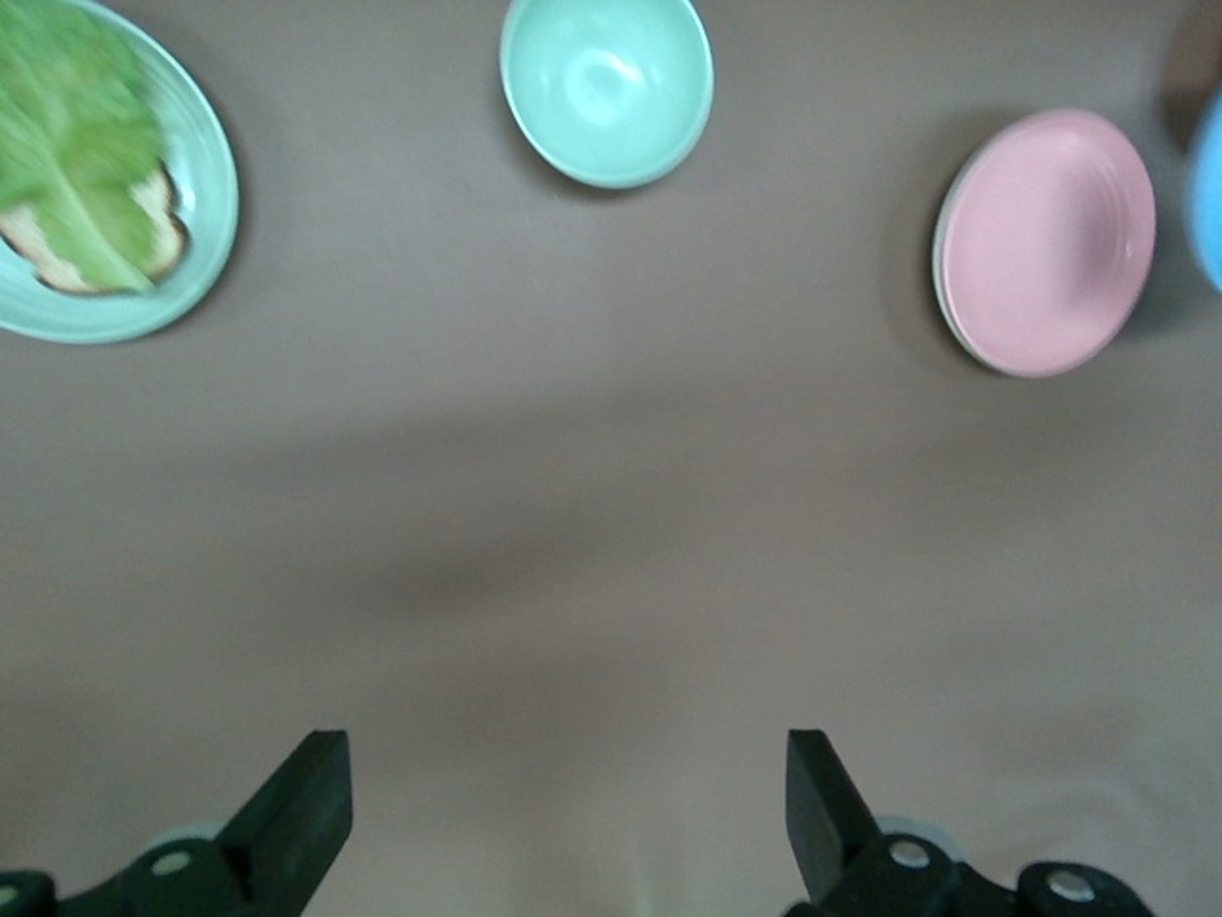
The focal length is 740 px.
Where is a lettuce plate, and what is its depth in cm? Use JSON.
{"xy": [115, 182], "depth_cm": 44.6}
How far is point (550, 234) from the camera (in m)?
0.530
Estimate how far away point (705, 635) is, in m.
0.631
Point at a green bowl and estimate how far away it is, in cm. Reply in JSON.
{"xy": [606, 86], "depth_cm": 50.3}
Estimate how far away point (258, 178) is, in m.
0.483
